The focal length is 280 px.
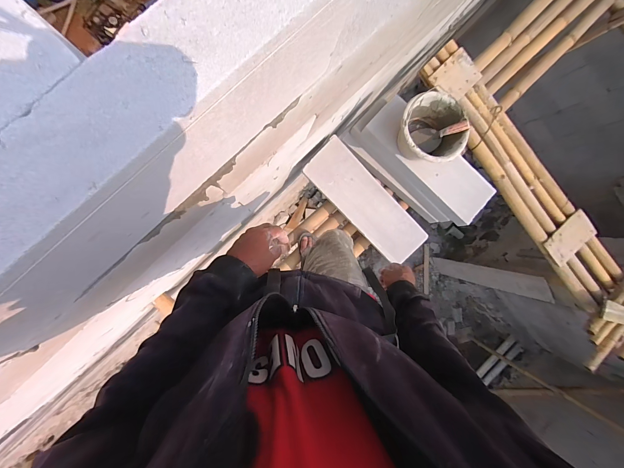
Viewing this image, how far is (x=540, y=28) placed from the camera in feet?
4.821

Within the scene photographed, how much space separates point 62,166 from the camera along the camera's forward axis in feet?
0.695

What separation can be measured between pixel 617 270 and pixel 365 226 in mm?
1394

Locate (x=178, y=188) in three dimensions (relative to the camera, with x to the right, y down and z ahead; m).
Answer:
(-0.166, -0.057, 0.351)

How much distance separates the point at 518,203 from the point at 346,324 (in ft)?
5.225

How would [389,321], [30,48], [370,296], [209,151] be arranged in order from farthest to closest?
[370,296] → [389,321] → [209,151] → [30,48]

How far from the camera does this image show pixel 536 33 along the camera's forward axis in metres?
1.476

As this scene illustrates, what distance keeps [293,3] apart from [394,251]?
44.23 inches

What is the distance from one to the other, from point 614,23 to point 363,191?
75.74 inches

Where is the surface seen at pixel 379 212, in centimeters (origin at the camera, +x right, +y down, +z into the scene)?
(29.2, -9.3, 121.0)

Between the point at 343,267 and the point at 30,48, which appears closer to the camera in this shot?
the point at 30,48

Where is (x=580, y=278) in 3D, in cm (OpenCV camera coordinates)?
(145.4, 24.0, 152.7)

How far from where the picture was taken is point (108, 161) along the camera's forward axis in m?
0.217

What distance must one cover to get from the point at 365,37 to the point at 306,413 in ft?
1.673

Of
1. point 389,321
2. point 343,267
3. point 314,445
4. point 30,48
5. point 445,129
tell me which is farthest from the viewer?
point 445,129

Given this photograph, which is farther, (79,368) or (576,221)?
(576,221)

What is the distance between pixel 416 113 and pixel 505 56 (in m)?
0.846

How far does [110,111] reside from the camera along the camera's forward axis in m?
0.216

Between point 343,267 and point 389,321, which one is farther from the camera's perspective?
point 343,267

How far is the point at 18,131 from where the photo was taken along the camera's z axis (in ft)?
0.681

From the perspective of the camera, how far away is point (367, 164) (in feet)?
4.403

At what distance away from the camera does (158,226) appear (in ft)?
1.325

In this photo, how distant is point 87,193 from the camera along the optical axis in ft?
0.706
